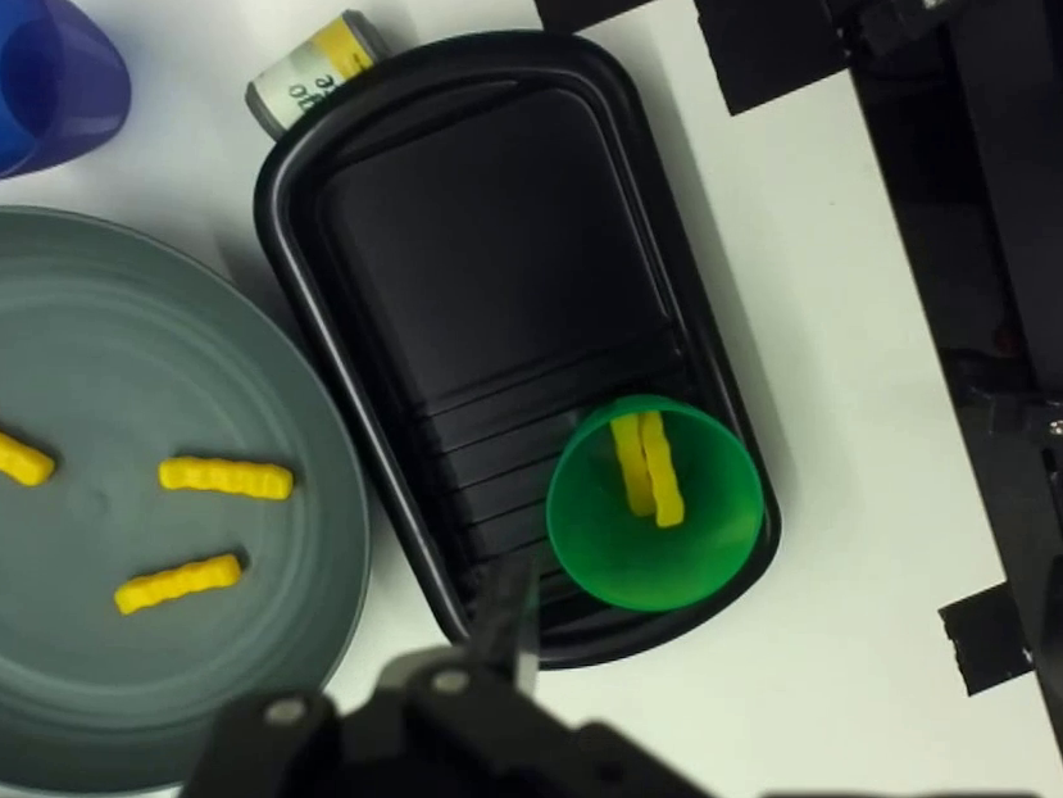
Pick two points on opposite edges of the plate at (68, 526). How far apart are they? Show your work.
Physical size ≈ 25.1 cm
Opposite edges: (75, 214), (75, 793)
Size in pixels = 793 - 214 = 579 px
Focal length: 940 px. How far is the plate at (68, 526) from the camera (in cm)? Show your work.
Distance = focal length × physical size / size in pixels = 940 × 25.1 / 579 = 40.7 cm
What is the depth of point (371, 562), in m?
0.43
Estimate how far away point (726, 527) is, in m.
0.36
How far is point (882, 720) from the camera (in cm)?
45.7
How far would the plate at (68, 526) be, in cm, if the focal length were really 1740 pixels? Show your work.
Distance = focal length × physical size / size in pixels = 1740 × 25.1 / 579 = 75.4 cm
